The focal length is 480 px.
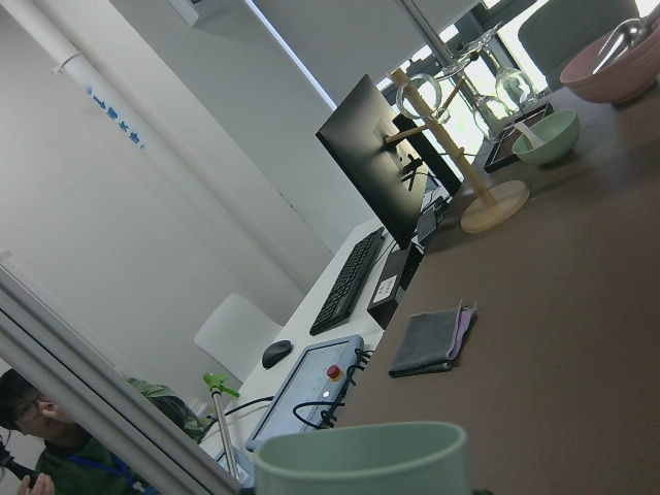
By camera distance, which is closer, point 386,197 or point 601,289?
point 601,289

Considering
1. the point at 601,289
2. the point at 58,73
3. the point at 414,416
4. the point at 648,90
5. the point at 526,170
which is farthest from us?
the point at 58,73

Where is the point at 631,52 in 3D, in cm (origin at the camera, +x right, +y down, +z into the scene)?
(57.0, -37.6, 90.3)

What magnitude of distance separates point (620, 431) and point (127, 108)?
2.636m

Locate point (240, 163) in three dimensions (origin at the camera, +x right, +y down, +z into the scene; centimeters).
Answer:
(-47.2, -45.8, 252.5)

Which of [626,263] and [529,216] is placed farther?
[529,216]

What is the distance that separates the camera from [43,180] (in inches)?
91.88

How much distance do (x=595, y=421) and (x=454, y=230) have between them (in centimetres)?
56.8

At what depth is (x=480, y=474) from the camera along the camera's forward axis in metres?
0.449

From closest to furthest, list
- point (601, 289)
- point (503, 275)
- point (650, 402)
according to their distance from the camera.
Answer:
point (650, 402)
point (601, 289)
point (503, 275)

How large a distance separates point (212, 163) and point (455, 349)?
2.149 meters

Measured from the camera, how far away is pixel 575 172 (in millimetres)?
1002

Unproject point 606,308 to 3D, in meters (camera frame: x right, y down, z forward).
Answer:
(0.348, 0.074, 0.603)

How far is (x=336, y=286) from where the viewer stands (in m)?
1.204

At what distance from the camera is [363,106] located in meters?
1.213

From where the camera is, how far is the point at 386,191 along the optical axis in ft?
3.525

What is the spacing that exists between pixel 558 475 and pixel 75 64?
107.12 inches

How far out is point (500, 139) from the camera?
133.1 centimetres

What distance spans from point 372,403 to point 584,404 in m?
0.234

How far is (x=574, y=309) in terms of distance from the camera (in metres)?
0.622

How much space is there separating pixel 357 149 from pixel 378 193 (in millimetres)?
115

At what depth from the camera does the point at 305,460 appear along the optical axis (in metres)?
0.190

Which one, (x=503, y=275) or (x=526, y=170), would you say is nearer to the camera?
(x=503, y=275)
